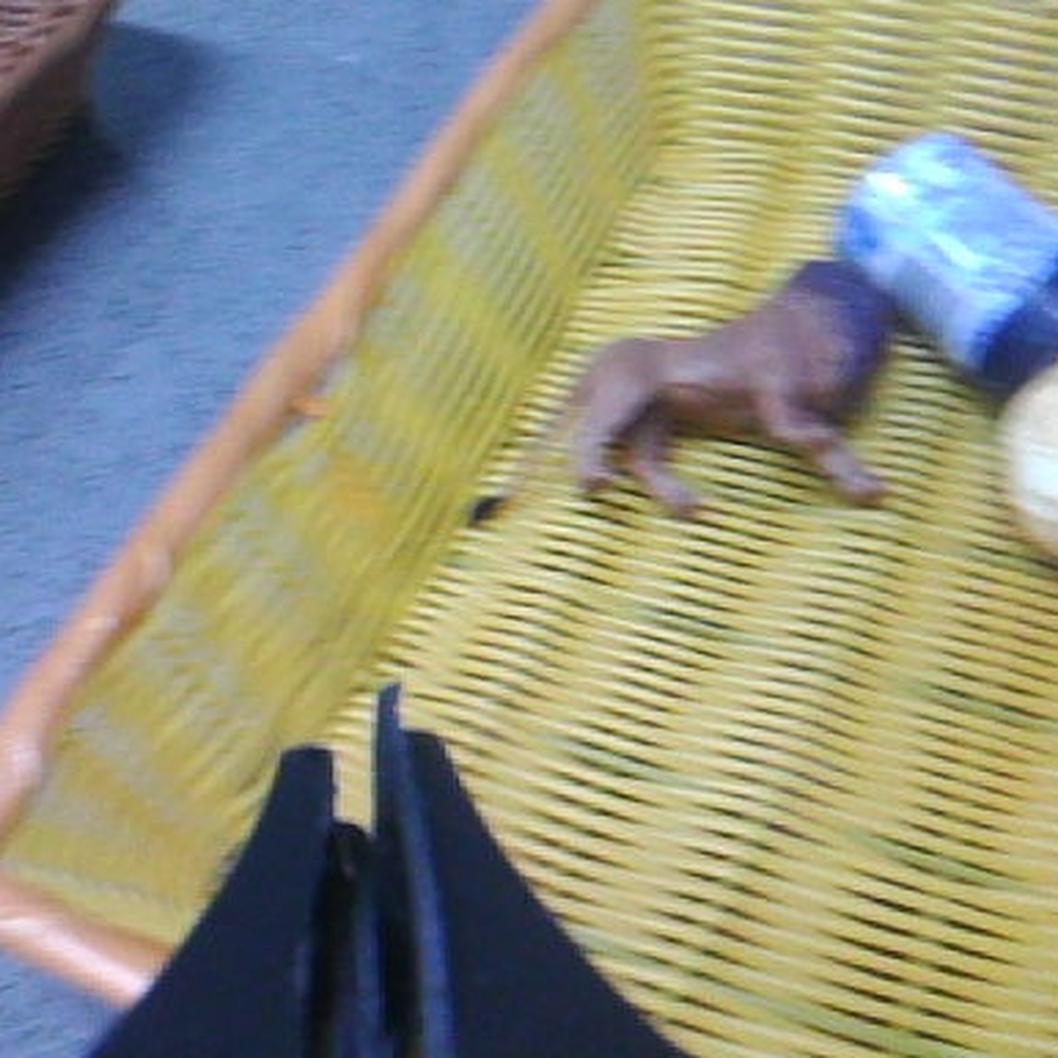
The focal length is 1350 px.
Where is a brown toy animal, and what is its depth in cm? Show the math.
Position in the image: (792, 364)
Edges: (570, 402), (868, 380)
Apparent size = √((868 − 570)² + (402 − 380)²) = 299 px
Actual size ≈ 8.2 cm
Depth = focal length × actual size ÷ apparent size = 1350 × 8.2 ÷ 299 = 37.0 cm
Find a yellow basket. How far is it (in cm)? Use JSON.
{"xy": [834, 768], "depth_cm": 31.4}
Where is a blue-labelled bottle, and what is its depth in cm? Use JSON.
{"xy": [1012, 287], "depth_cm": 35.9}
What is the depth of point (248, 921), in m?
0.08
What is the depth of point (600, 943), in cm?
28.9
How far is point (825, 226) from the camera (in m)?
0.44
